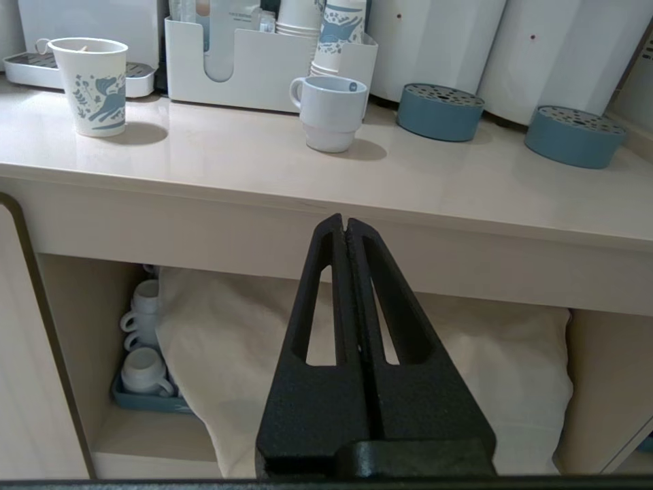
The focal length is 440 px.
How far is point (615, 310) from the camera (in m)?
0.51
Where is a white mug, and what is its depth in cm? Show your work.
Pixel: (144, 368)
Opposite edges: (135, 350), (151, 393)
Size in the image = sqrt((151 - 135)**2 + (393 - 350)**2) = 46 px
Physical size ~ 7.9 cm
Depth = focal length * physical size / size in the image = 440 * 7.9 / 46 = 75.6 cm
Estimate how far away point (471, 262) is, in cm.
47.0
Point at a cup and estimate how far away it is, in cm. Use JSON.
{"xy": [328, 101], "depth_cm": 48.9}
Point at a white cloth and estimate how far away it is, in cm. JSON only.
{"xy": [222, 324], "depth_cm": 72.0}
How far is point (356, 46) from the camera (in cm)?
59.0
